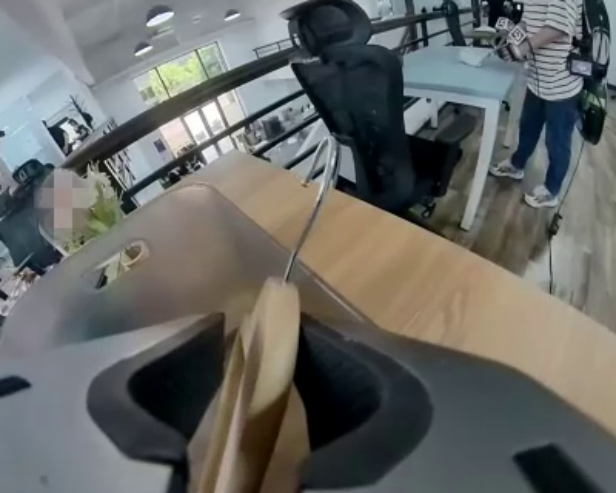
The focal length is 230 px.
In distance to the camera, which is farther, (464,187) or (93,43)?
(93,43)

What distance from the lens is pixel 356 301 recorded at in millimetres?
334

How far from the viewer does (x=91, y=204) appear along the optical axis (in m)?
0.229

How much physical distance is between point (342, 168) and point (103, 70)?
7164 mm

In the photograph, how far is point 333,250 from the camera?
0.407 metres

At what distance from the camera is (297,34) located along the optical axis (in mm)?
509

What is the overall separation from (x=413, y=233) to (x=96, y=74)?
7.634 m

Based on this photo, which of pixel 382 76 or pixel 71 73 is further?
pixel 71 73

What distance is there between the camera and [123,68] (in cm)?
375.5

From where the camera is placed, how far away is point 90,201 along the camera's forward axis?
0.741 feet

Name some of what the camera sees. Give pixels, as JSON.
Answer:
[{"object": "container", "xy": [171, 238]}, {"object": "striped shirt", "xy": [553, 13]}, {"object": "wooden hanger", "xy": [262, 344]}]

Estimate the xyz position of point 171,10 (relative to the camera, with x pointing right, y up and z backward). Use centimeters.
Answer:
(-202.1, 373.2, -208.9)

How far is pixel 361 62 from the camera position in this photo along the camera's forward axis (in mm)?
512

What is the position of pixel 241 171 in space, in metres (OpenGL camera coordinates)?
(-0.213, 0.239, -0.699)

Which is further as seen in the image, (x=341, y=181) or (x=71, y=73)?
(x=71, y=73)

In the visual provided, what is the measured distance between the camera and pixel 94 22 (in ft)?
6.763

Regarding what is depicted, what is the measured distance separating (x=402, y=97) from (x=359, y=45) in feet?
0.607

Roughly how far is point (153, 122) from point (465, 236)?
1656mm
